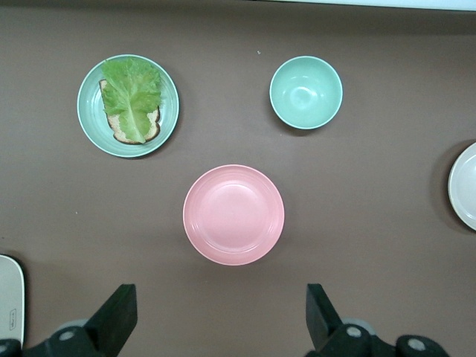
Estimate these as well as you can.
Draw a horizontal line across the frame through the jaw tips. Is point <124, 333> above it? No.
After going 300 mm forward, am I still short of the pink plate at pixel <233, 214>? Yes.
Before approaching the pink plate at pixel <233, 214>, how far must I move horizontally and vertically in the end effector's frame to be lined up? Left: 3 mm, down: 41 mm.
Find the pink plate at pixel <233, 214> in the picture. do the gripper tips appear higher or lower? Lower.
